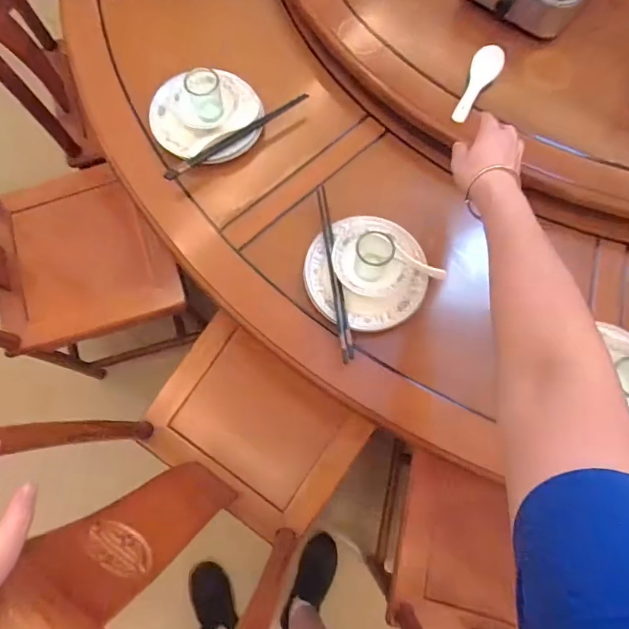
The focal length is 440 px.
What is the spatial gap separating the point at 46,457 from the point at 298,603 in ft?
2.128

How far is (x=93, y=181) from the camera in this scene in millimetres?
1103

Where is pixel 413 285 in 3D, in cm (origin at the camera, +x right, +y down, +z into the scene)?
(14.1, -4.2, 62.4)

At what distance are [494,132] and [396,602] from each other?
0.776m

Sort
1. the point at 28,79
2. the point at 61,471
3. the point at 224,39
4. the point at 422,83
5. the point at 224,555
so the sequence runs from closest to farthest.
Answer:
the point at 422,83 → the point at 224,39 → the point at 61,471 → the point at 28,79 → the point at 224,555

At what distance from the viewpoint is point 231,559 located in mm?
1125

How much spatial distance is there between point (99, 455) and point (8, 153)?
1078mm

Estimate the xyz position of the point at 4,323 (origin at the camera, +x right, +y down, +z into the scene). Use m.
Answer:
(-0.662, 0.019, 0.938)

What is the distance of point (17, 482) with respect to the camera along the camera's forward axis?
0.831 metres

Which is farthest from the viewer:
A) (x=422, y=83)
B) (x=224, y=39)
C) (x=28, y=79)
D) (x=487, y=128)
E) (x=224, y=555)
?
(x=224, y=555)

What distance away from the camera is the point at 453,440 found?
751mm

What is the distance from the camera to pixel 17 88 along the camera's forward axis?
0.874 metres

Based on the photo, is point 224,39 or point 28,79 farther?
point 28,79

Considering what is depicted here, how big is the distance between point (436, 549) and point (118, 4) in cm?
111.5

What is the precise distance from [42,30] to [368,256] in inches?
41.48

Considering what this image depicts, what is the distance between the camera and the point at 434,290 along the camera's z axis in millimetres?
831

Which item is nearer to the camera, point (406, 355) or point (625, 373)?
point (625, 373)

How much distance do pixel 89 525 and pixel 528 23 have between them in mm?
919

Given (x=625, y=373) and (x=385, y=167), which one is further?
(x=385, y=167)

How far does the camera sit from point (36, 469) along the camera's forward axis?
33.93 inches

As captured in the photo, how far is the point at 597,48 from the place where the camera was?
63.3 centimetres

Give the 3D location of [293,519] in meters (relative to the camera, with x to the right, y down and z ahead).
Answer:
(-0.041, 0.400, 0.854)

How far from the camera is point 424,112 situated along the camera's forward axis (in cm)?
67.5
